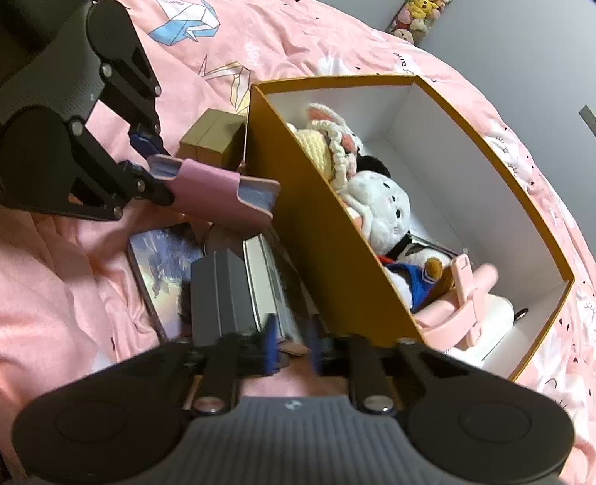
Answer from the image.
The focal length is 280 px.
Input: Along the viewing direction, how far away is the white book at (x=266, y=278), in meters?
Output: 0.197 meters or so.
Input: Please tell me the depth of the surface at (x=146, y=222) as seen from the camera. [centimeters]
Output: Around 21.9 centimeters.
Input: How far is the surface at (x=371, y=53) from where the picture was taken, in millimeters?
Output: 571 millimeters from the camera.
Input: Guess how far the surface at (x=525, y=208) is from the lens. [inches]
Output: Maybe 8.9 inches.
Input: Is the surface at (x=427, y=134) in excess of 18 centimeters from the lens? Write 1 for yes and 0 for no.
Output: 1
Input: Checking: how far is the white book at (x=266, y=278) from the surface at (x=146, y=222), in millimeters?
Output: Roughly 116 millimeters.
